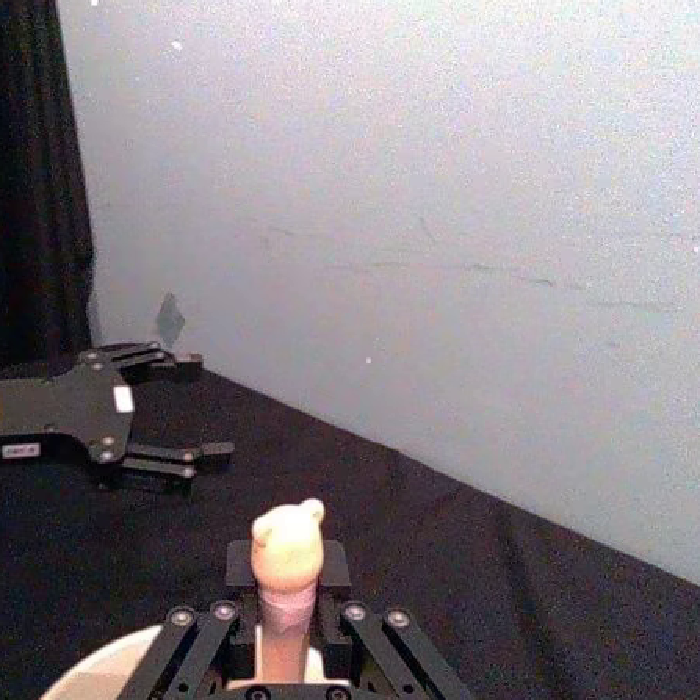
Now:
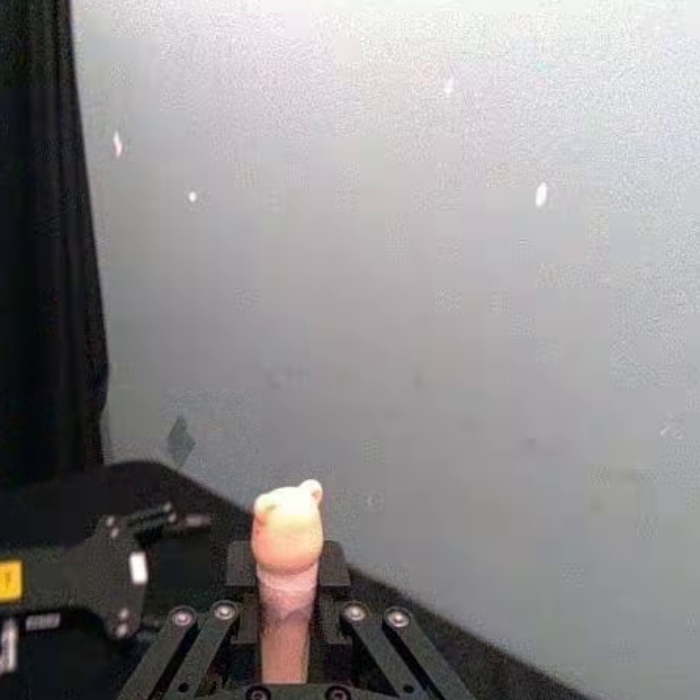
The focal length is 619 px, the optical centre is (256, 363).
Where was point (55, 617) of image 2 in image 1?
[34, 446]
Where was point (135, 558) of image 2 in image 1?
[120, 390]
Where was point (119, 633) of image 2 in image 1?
[104, 458]
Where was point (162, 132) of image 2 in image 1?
out of view
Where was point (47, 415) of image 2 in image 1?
[31, 300]
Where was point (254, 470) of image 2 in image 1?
[247, 341]
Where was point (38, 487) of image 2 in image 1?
[23, 368]
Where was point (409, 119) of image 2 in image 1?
out of view
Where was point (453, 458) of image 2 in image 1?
[458, 304]
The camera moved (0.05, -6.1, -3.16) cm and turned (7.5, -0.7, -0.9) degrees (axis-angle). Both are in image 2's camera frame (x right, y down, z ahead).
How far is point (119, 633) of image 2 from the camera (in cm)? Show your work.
In image 1: (104, 458)
Lens distortion: small
Without the rotation = (104, 458) rotated by (-7.5, 0.7, 0.9) degrees = (106, 540)
Parallax in y = 540 - 633 = -93 px
Pixels from centre = 540 - 363 = 177 px
Depth = (focal length * move down - pixels from centre * move ahead) / parallax = (619 * (-6.1) - 177 * (-3.16)) / (-93) = (-3775.9 - (-559.32)) / (-93) = -3216.58 / (-93) = 34.6 cm
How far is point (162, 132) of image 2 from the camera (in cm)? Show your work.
In image 1: out of view, so can't triangulate
Depth ≈ 79.2 cm
